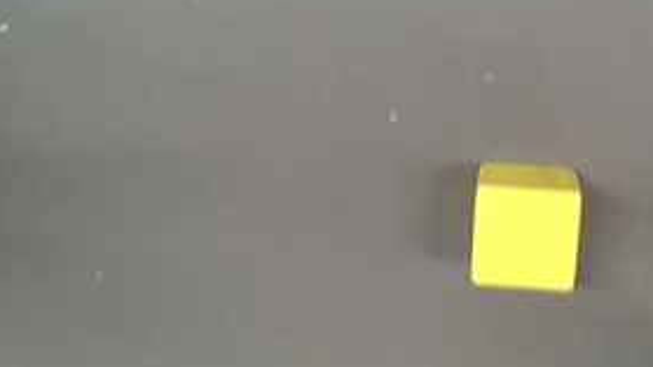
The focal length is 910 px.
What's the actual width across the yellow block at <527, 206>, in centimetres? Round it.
around 5 centimetres

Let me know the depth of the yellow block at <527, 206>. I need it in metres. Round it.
around 0.42 metres

